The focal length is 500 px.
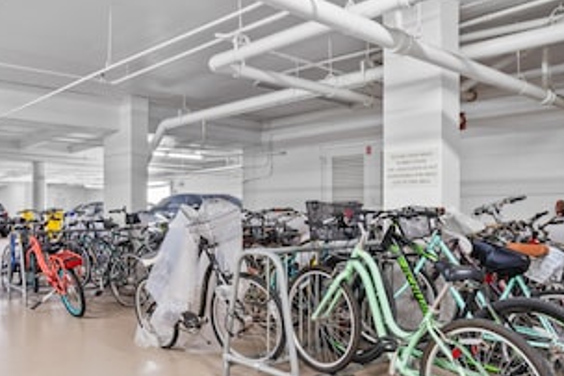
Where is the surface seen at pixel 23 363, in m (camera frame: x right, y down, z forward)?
(-1.76, 1.19, 3.15)

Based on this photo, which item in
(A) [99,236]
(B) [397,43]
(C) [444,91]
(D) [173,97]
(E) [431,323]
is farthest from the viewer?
(D) [173,97]

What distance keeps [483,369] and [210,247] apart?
1883 mm

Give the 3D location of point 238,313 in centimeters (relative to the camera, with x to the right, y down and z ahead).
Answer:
(-31, 84, 329)

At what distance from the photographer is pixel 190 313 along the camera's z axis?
3452 mm

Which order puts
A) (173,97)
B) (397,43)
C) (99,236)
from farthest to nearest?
(173,97) > (99,236) > (397,43)

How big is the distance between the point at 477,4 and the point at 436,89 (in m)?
1.02

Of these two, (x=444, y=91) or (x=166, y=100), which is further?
(x=166, y=100)

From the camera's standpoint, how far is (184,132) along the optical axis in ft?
28.0

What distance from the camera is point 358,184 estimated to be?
8458 millimetres

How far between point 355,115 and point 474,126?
2019 millimetres

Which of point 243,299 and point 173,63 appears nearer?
point 243,299

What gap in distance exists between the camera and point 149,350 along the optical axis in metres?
3.59

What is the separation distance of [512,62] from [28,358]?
19.0 feet

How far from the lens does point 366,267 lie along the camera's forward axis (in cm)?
275

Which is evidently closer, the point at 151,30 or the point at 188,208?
the point at 188,208

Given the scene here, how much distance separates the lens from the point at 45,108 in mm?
6657

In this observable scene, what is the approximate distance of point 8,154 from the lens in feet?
36.7

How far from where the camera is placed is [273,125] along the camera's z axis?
9555 mm

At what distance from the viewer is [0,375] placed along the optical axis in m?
2.92

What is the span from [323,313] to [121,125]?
5.46 meters

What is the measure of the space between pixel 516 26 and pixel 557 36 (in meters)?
0.83

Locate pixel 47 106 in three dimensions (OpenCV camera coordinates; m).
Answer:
(-3.29, -1.13, 6.67)
